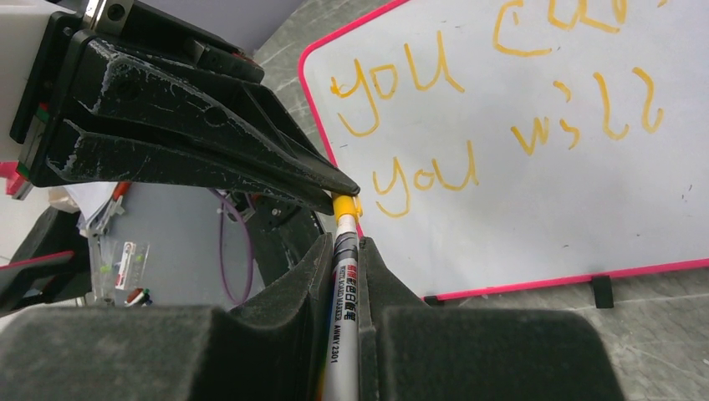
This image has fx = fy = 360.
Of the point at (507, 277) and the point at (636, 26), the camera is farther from the point at (507, 277).
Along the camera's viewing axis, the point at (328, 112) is 35.6 cm out.
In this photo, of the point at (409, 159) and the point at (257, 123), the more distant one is the point at (409, 159).
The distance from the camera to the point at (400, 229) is 36.5 cm.
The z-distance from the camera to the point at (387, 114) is 33.5 cm.
